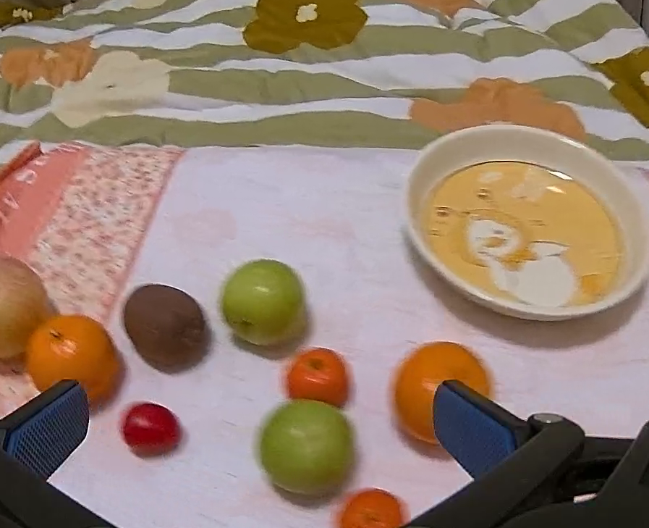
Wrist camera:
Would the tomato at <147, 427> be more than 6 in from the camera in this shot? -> yes
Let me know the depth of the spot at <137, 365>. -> around 34.9 cm
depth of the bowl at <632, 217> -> around 37.8 cm
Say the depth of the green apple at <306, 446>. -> around 26.1 cm
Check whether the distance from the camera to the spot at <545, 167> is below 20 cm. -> no
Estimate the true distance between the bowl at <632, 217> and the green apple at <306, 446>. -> around 30.7 cm
